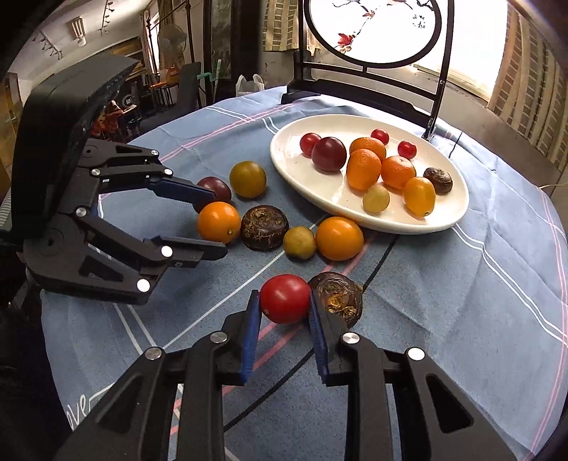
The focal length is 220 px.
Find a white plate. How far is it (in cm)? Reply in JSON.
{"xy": [328, 191], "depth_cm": 22.3}
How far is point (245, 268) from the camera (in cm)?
17.3
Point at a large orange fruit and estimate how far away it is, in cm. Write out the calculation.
Pixel: (338, 235)
Edges: (315, 238), (363, 238)
Size in pixels = 363 - 315 = 48 px
Physical size: about 3.8 cm
Distance = focal length * physical size / size in pixels = 220 * 3.8 / 48 = 17.4 cm
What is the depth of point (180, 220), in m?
0.207
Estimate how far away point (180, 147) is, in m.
0.317
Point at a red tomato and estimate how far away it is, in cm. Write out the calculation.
Pixel: (284, 295)
Edges: (260, 298), (309, 298)
Size in pixels = 309 - 260 = 49 px
Physical size: about 2.6 cm
Distance = focal length * physical size / size in pixels = 220 * 2.6 / 49 = 11.7 cm
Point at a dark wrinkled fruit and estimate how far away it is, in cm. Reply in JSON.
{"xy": [265, 226], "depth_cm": 17.9}
